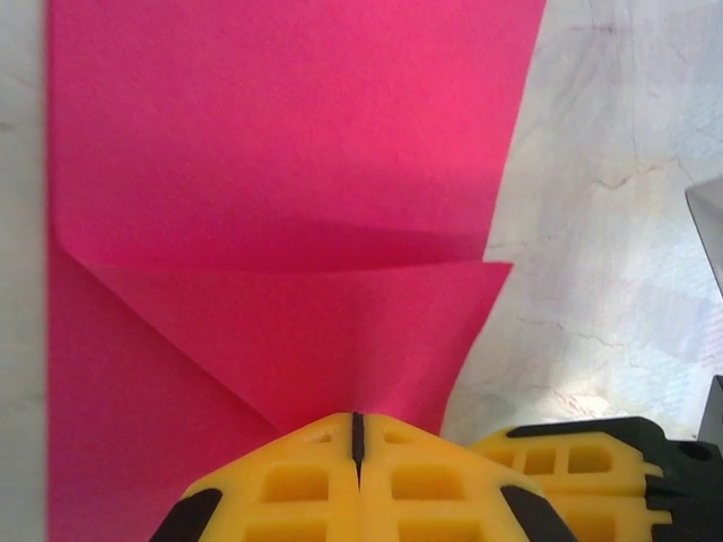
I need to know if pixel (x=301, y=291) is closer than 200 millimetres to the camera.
Yes.
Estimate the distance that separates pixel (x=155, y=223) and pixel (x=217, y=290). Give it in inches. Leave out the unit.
0.6
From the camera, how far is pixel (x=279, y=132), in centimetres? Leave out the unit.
7.6
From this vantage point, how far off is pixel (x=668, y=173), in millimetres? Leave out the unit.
182
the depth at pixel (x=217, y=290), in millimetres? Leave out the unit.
77
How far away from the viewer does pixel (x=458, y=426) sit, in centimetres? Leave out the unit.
13.6
